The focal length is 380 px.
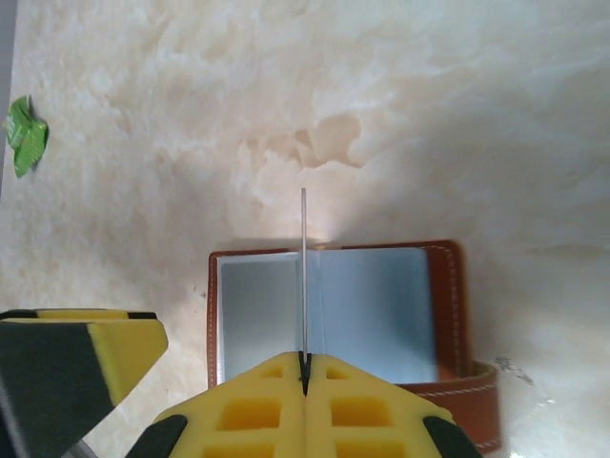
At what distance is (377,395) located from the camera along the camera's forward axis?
70mm

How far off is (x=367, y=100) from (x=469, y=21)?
0.052m

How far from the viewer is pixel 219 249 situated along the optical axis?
238 mm

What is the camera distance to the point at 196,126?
0.255m

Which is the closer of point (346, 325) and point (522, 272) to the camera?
point (522, 272)

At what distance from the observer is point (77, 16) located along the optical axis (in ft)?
1.225

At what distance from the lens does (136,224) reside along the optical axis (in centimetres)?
29.6

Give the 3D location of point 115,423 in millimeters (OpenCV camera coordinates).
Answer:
(-157, 157, 307)

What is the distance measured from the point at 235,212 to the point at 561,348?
0.571ft

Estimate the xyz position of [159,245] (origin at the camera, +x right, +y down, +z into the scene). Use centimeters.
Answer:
(-10.8, 0.9, 27.7)

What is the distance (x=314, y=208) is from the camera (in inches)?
7.68

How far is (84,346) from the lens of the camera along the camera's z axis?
147mm

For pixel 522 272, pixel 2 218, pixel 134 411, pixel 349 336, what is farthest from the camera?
pixel 2 218

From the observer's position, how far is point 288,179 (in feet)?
0.677

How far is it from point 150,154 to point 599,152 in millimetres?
275

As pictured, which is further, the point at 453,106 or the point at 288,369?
the point at 453,106

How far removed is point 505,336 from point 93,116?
0.371 metres
